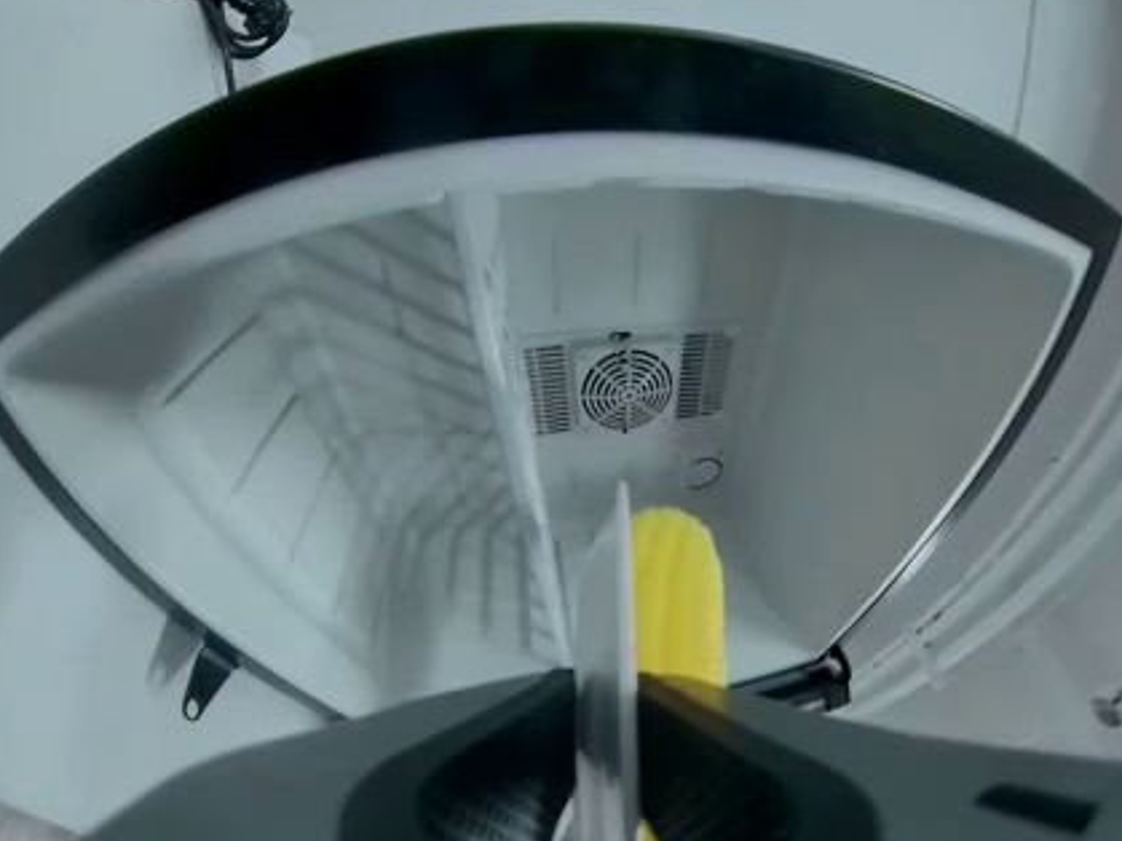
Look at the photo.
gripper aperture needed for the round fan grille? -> 3.0 inches
